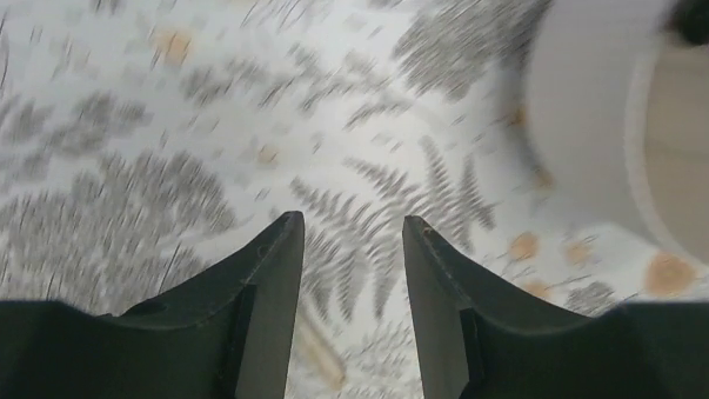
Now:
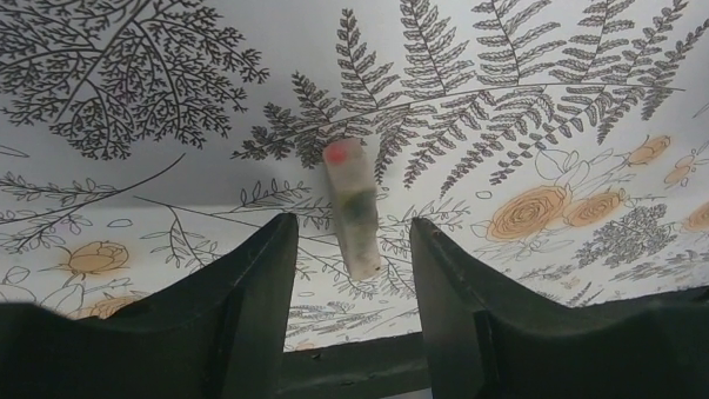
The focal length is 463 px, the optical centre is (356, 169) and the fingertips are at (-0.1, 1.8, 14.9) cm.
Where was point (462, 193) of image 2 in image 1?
[394, 316]
